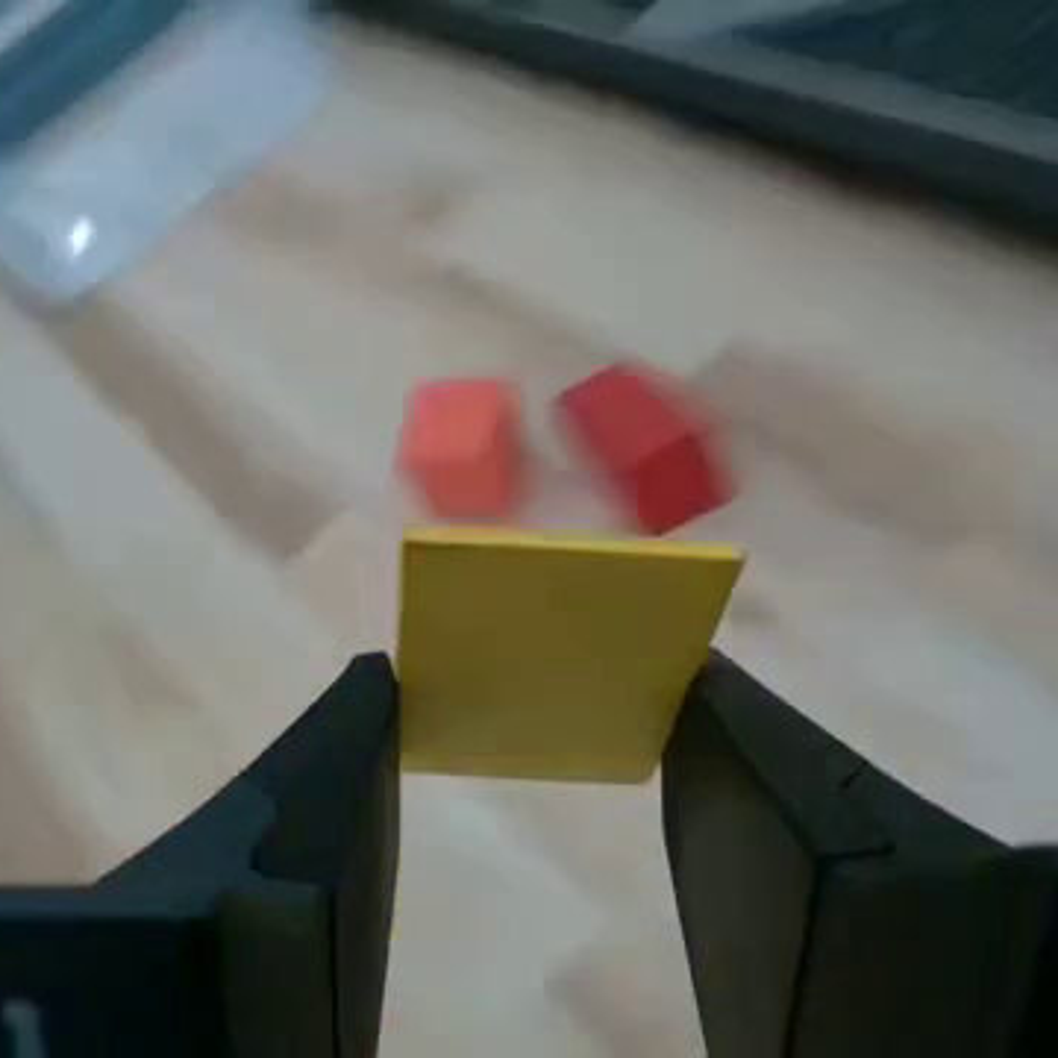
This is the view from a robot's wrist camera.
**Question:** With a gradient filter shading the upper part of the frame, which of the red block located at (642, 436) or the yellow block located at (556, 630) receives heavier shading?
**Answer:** the red block

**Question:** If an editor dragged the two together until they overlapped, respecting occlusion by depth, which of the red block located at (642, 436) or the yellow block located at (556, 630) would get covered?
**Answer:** the red block

